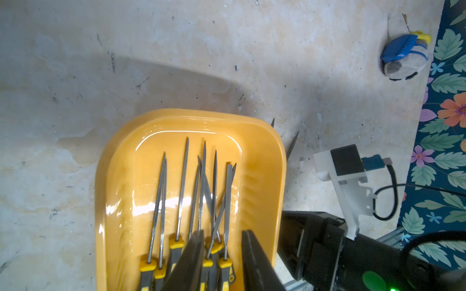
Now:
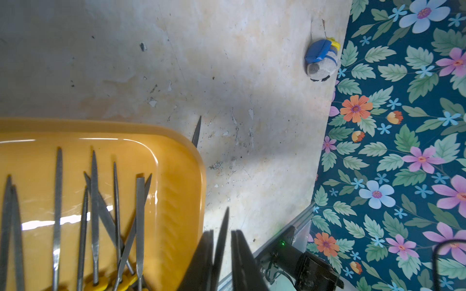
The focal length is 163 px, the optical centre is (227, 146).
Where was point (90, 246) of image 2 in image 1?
[197, 210]
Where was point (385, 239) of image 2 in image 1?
out of view
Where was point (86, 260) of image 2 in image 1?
[194, 220]
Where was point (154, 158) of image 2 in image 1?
[239, 150]
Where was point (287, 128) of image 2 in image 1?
[360, 133]
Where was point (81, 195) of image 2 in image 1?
[195, 171]
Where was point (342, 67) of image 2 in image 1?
[437, 61]
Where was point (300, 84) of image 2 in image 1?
[376, 86]
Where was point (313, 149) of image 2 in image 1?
[397, 161]
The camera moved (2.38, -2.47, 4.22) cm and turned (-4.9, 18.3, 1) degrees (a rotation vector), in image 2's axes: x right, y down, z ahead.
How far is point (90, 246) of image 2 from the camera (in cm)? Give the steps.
In image 1: (197, 210)
Lens distortion: small, but non-square pixels can throw off triangulation
Depth ≈ 14.8 cm
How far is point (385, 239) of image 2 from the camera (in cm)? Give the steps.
In image 1: out of view, so can't triangulate
Depth ≈ 53.7 cm
